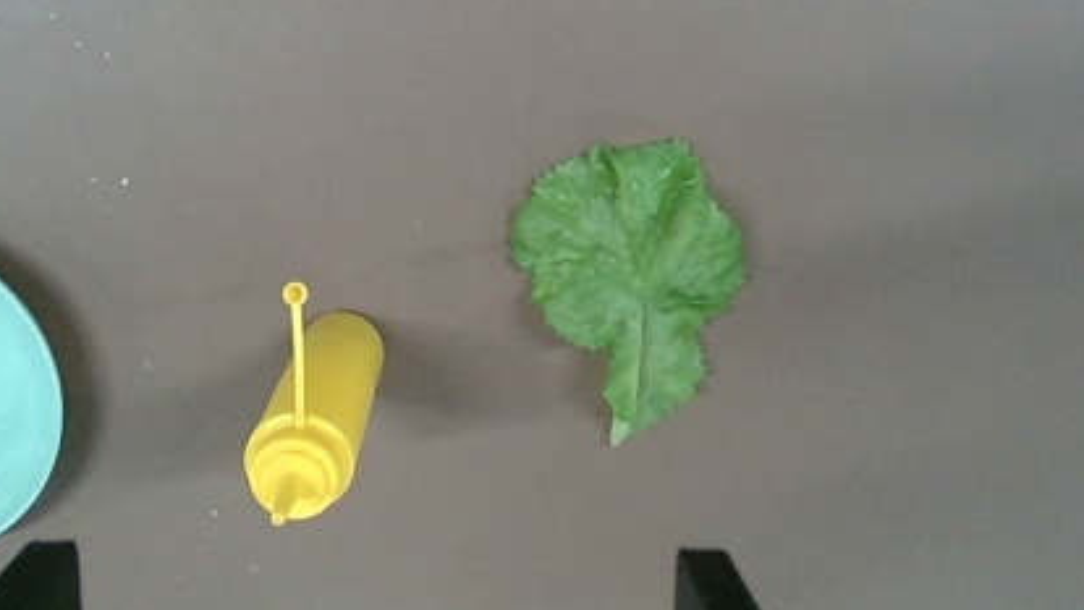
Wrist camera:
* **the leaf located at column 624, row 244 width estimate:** 11.2 cm
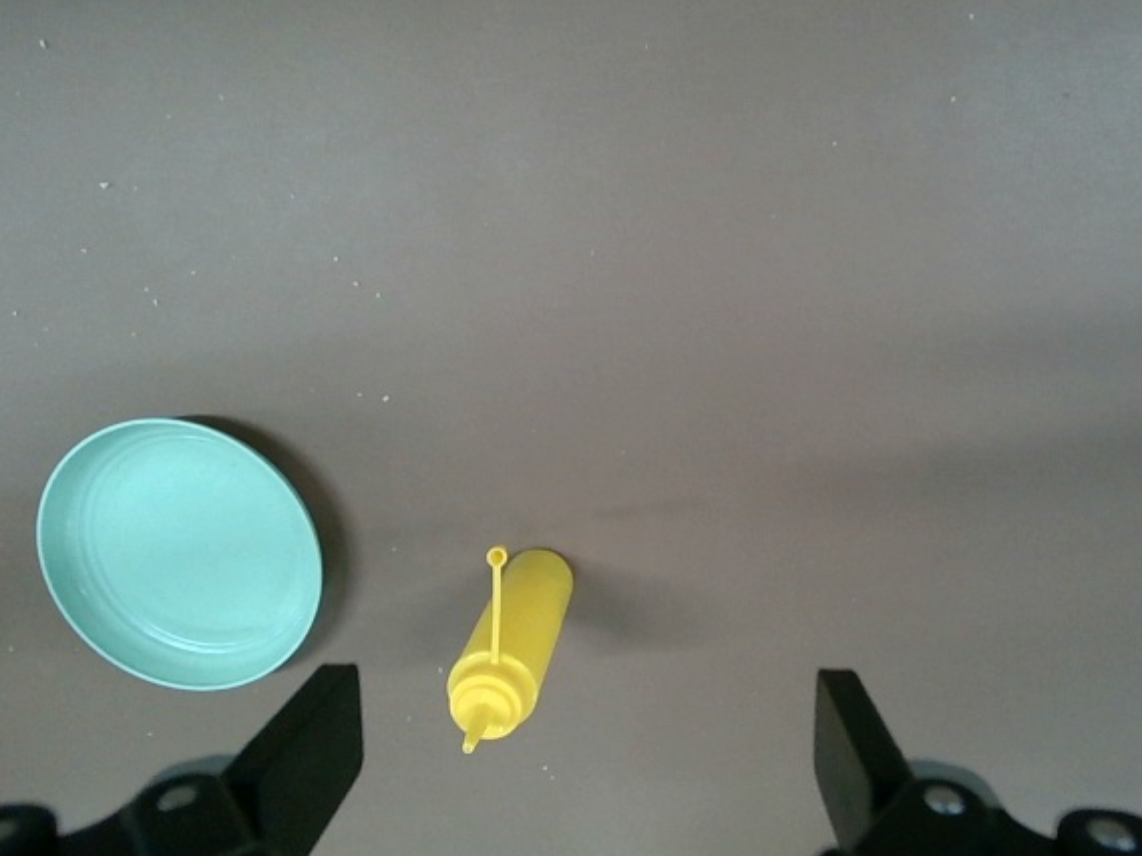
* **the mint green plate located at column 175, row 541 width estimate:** 19.8 cm
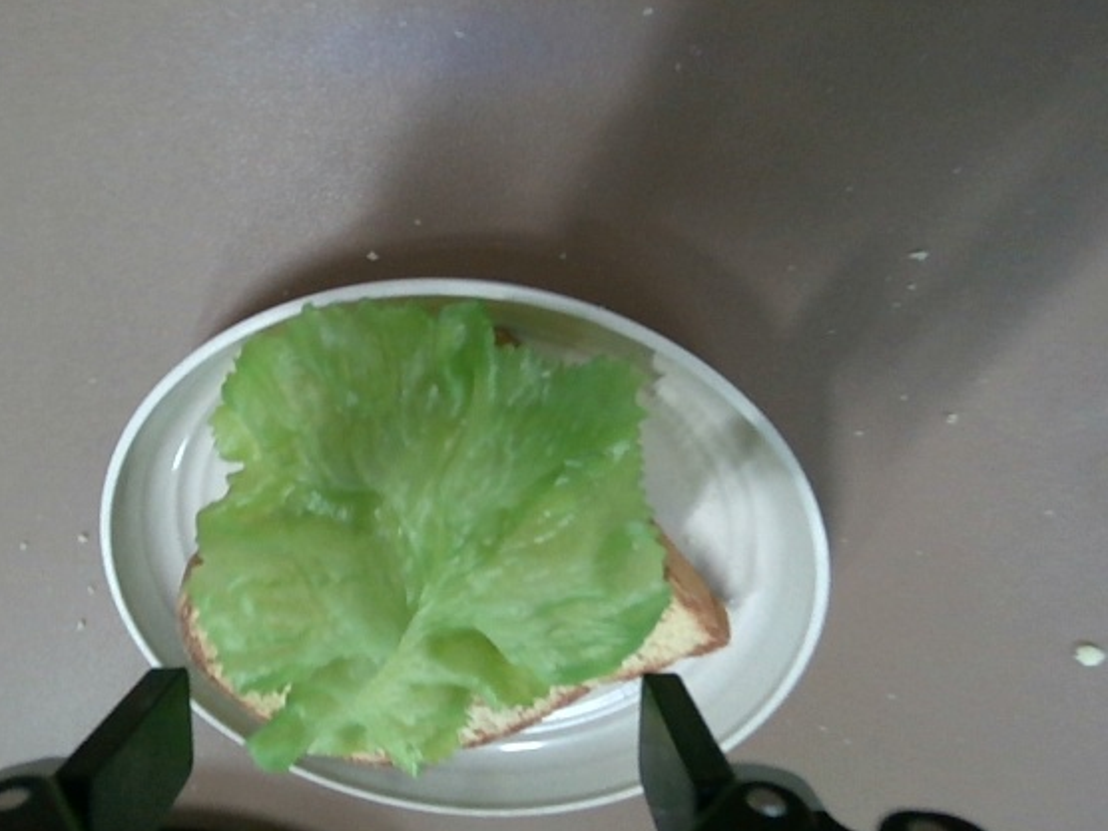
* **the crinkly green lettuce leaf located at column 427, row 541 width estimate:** 9.1 cm
